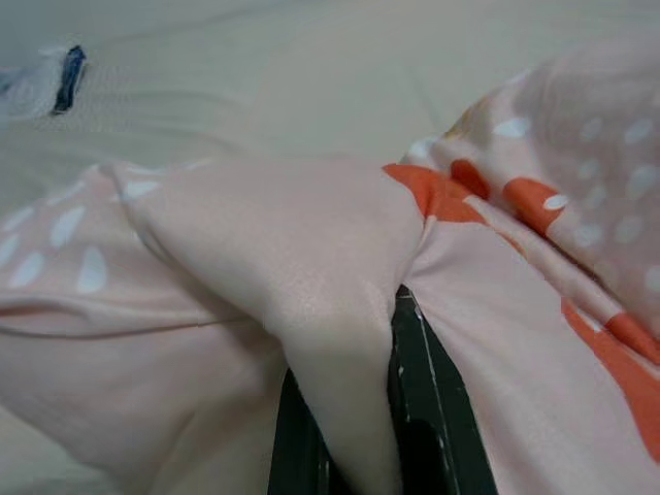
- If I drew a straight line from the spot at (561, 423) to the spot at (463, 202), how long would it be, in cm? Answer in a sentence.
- The segment joining the spot at (561, 423) and the spot at (463, 202) has a length of 8 centimetres.
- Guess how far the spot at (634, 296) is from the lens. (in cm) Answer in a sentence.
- In this image, the depth of the spot at (634, 296) is roughly 15 centimetres.
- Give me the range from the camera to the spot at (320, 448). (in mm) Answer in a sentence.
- Seen from the camera, the spot at (320, 448) lies at a depth of 64 millimetres.
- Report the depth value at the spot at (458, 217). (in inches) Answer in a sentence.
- Seen from the camera, the spot at (458, 217) lies at a depth of 6 inches.
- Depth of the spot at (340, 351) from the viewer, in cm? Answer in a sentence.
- The z-distance from the camera to the spot at (340, 351) is 7 centimetres.
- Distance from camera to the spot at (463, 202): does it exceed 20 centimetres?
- No
